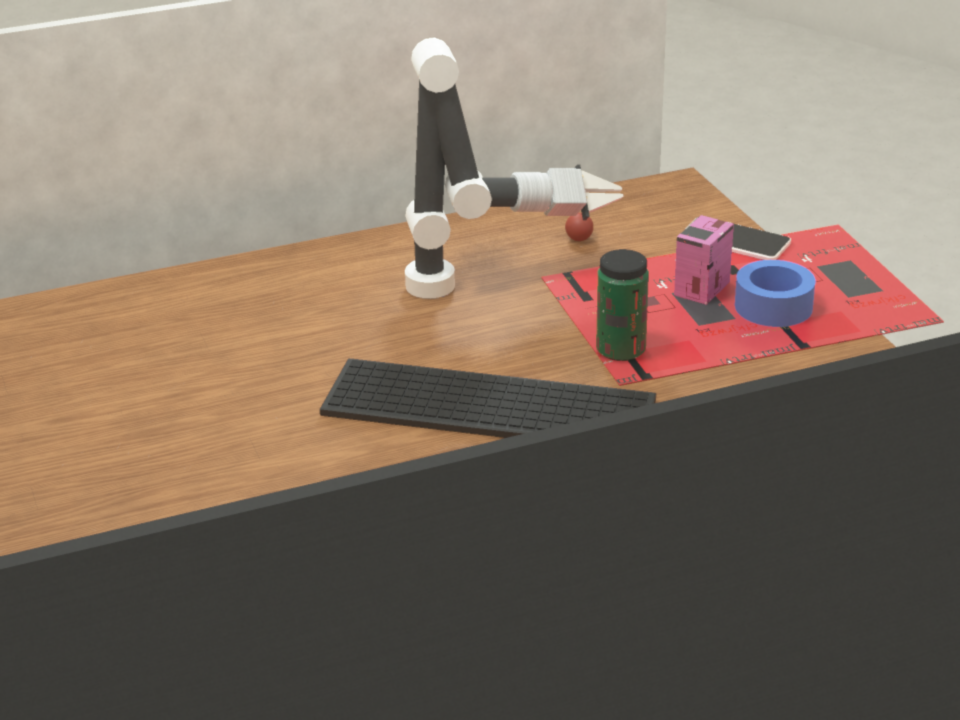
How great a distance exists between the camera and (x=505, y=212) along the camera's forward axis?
109.02 inches

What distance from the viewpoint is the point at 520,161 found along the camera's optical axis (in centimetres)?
294.3

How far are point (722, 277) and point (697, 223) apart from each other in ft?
0.296

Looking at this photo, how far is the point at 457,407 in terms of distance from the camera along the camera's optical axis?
225.7 cm

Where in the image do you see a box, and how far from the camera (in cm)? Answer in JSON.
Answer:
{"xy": [703, 259], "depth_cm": 246.5}

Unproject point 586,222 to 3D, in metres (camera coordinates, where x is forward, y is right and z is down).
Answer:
(2.654, 0.166, -0.215)

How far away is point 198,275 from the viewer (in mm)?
2610

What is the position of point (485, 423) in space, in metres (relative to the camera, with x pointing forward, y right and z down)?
(2.229, 0.007, 0.083)

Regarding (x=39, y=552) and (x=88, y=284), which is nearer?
(x=39, y=552)

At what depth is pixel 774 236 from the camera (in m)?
2.659

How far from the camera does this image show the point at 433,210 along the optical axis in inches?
97.29

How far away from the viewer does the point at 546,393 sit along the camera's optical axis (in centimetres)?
228.2

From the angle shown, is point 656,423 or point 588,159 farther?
point 588,159

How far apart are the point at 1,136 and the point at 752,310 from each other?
3.814 ft

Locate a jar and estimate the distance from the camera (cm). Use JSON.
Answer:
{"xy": [622, 305], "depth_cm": 231.9}

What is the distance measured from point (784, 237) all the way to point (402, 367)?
2.264 feet

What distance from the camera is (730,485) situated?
1.880 metres

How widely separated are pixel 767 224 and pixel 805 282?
6.901ft

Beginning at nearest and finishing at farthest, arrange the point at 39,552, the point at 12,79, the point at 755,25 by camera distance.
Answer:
the point at 39,552 → the point at 12,79 → the point at 755,25
